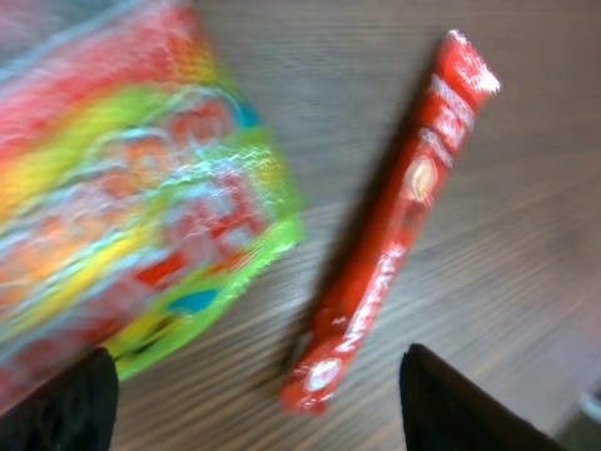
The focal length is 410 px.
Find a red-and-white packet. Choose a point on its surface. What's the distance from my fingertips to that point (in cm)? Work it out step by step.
Where the fingertips would meet: pixel (258, 369), depth ≈ 9.5 cm
Red-and-white packet: pixel (465, 83), depth ≈ 15.6 cm
Ahead = object depth - fingertip depth = 15.6 - 9.5 = 6.1 cm
Right of the fingertips ≈ 7.9 cm
Down from the fingertips ≈ -8.9 cm
Total distance = √(ahead² + right² + down²) = √(6.1² + 7.9² + (-8.9)²) = 13.4 cm
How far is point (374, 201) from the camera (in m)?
0.16
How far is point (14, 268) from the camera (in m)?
0.07
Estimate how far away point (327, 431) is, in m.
0.18
